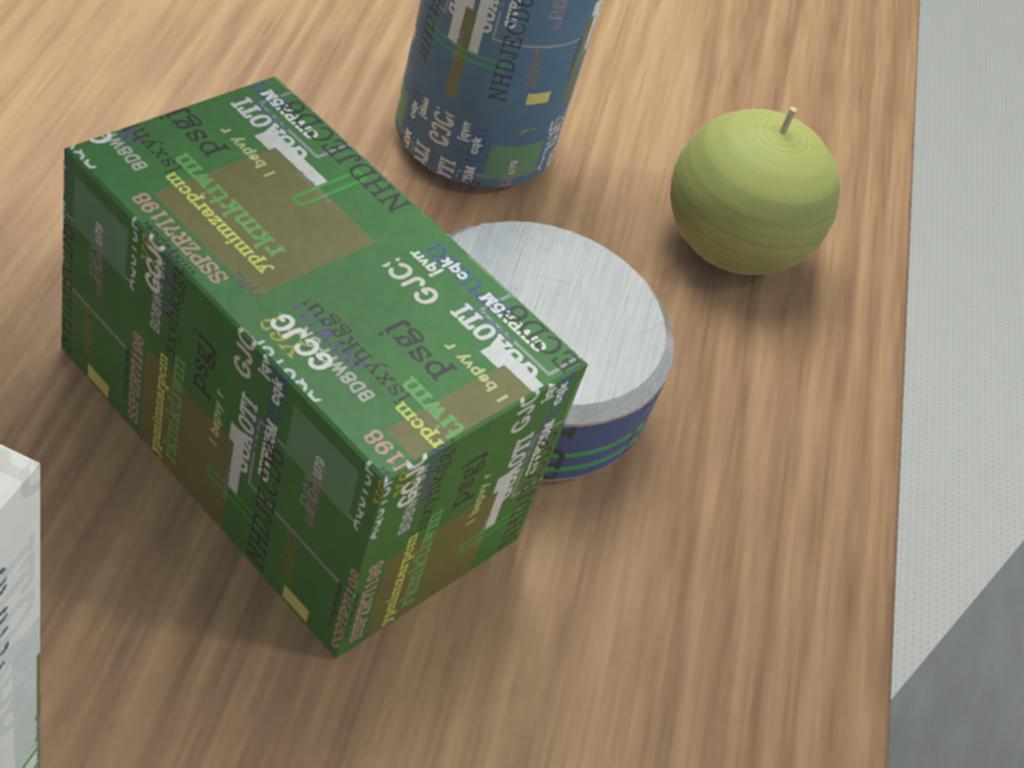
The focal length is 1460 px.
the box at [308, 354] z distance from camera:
0.351 m
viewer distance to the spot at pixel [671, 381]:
0.488 m
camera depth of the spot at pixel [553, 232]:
0.470 m
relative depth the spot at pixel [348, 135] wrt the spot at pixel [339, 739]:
0.160 m
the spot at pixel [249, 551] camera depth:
0.399 m
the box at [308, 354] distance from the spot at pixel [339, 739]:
0.100 m
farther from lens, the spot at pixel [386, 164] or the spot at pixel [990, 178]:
the spot at pixel [990, 178]
